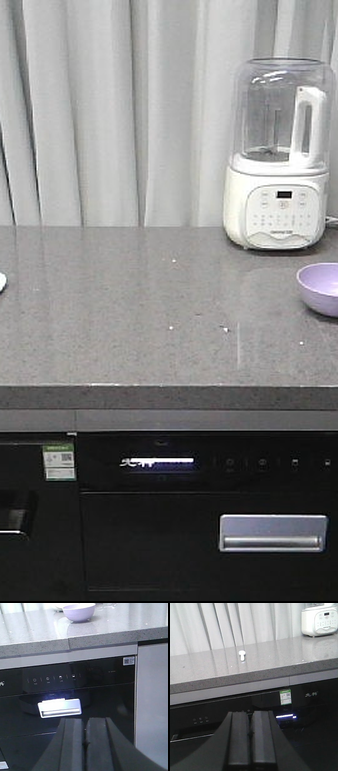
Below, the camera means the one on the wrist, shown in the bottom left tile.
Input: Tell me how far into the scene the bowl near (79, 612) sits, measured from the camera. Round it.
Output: Approx. 73cm.
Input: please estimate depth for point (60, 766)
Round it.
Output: Approx. 8cm.
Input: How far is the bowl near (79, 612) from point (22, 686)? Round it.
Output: Approx. 35cm.
